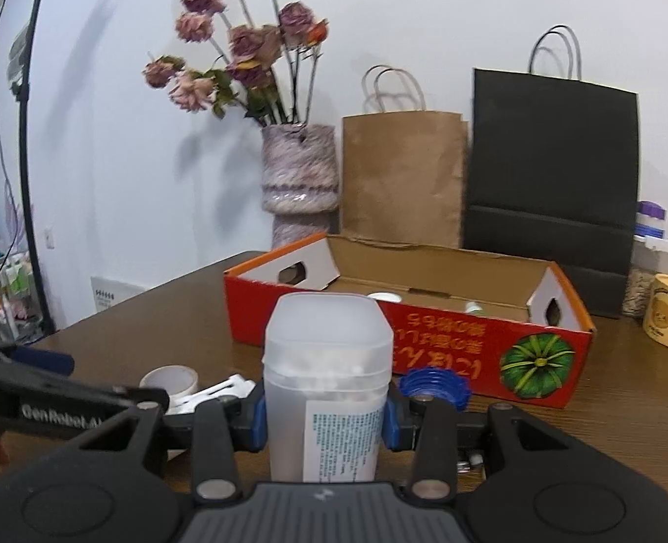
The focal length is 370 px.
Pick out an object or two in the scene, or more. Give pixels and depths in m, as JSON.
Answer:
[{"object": "translucent cotton-swab container", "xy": [327, 384], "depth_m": 0.096}, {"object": "red cardboard box", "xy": [423, 339], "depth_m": 0.276}]

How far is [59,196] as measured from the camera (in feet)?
3.683

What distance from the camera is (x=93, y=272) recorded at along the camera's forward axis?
1.112m

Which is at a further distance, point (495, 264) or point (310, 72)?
point (310, 72)

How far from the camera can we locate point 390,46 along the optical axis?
0.561m

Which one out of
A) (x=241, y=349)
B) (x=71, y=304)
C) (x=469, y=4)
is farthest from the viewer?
(x=71, y=304)

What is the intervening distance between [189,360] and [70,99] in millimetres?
1280

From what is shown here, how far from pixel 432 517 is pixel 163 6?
113.8cm

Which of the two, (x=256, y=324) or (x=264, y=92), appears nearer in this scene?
(x=256, y=324)

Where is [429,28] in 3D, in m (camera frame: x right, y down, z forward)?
(0.169, -0.430, 0.523)

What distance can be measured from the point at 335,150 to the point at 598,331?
0.497m

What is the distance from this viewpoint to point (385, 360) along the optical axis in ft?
0.328

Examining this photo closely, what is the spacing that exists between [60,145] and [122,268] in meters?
0.616

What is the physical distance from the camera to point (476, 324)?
255 mm

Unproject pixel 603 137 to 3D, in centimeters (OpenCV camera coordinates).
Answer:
(36.6, -19.0, 37.2)

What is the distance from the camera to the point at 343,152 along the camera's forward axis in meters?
0.613

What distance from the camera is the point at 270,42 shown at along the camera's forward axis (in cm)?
44.7

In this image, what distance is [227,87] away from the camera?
585 mm
